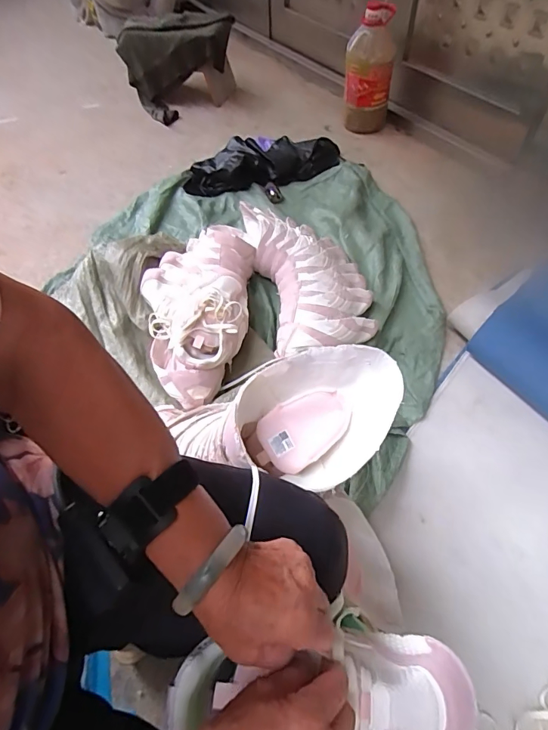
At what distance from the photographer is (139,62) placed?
1.48 meters

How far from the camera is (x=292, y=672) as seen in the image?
309 millimetres

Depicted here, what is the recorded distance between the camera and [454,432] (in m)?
0.79

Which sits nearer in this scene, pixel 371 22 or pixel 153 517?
pixel 153 517

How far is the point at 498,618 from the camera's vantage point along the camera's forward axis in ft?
2.08

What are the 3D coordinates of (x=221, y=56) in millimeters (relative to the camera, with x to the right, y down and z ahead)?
(-183, -1099, 1447)

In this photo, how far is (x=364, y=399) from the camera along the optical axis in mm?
498

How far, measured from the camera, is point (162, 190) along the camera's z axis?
4.108 feet

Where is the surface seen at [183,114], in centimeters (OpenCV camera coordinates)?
(-33.4, -94.3, 154.8)

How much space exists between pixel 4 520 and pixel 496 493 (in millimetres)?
716

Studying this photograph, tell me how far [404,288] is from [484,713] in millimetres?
766

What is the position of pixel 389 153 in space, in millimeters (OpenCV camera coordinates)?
(395, -718, 1363)

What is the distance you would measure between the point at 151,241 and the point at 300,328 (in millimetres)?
457

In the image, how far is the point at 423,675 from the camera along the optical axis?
0.32 meters

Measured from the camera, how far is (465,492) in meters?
0.73

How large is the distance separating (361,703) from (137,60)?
6.109 ft

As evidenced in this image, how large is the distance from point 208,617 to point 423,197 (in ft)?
4.42

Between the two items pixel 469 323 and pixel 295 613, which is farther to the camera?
pixel 469 323

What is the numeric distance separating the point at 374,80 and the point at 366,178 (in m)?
0.32

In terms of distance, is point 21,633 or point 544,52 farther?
point 544,52

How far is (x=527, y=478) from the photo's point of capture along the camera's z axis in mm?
729

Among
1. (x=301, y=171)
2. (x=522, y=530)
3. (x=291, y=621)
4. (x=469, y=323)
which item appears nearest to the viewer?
(x=291, y=621)

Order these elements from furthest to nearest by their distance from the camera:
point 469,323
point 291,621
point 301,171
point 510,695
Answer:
1. point 301,171
2. point 469,323
3. point 510,695
4. point 291,621
